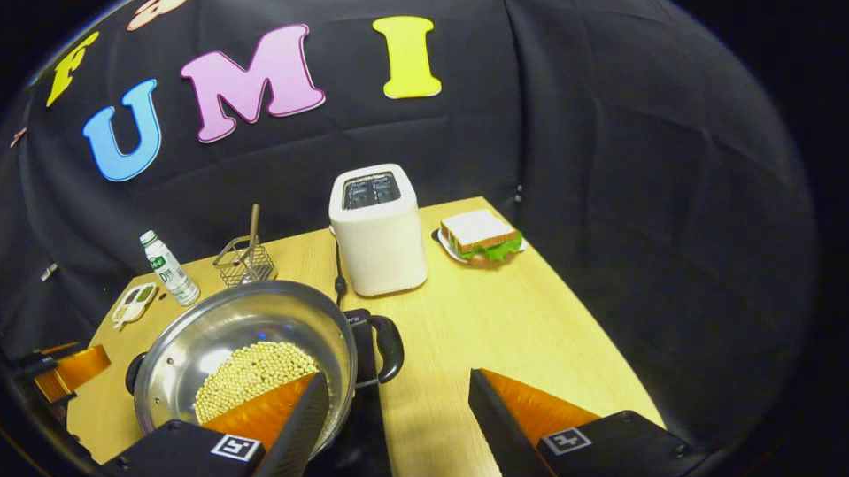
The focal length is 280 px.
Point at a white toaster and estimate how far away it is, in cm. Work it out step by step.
Location: (375, 221)
Endpoints: (337, 237), (419, 222)
Size in pixels = sqrt((419 - 337)^2 + (237 - 222)^2) = 83 px
Real size: about 11.8 cm
Distance = focal length * real size / size in pixels = 280 * 11.8 / 83 = 39.8 cm
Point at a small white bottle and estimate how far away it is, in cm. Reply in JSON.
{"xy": [178, 283], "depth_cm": 49.4}
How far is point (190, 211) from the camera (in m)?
0.70
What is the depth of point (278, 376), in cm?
27.9
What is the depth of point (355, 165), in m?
0.76
